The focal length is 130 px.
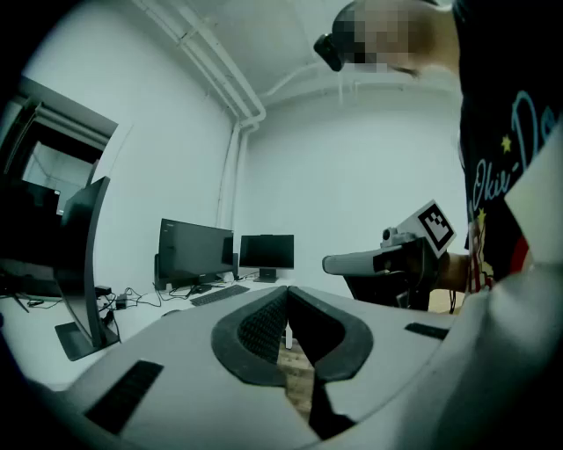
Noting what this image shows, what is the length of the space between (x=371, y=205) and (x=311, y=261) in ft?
2.77

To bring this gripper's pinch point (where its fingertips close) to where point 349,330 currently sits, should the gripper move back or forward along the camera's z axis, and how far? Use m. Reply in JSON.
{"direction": "back", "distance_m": 0.067}

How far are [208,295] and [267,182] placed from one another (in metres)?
1.33

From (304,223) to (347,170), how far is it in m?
0.77

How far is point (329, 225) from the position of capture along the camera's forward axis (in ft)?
4.28

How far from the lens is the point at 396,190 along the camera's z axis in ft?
3.78

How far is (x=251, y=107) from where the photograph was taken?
152.1 cm

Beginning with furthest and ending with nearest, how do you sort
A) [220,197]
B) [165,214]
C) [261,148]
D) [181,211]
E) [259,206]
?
[261,148], [259,206], [220,197], [181,211], [165,214]

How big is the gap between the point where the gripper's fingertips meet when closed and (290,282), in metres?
1.18

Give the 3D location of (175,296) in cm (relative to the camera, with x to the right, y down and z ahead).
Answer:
(-65.5, 44.3, 61.3)

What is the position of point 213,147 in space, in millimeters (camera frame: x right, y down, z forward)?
(-786, -856, 1265)

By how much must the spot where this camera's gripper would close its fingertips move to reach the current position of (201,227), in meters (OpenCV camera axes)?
(-0.603, -0.028, 0.758)

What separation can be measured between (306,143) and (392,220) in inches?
53.46

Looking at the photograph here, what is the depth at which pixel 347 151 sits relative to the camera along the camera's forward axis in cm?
138.6

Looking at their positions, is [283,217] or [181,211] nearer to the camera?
[181,211]

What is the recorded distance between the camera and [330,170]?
1.40 m

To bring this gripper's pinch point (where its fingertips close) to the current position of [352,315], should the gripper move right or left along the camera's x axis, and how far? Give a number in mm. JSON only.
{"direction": "right", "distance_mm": 26}

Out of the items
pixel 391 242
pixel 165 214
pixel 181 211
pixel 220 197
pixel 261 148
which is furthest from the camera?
pixel 261 148

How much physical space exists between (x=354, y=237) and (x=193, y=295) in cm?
140.7

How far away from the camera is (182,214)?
944mm

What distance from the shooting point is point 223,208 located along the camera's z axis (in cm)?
129.8

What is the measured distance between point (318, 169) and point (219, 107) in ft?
4.99

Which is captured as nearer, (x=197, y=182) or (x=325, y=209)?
(x=197, y=182)

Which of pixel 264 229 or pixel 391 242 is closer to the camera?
pixel 391 242

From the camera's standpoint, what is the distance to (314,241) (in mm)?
1320

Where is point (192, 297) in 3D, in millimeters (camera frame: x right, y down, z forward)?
(-557, 452, 656)

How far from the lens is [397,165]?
1.18m
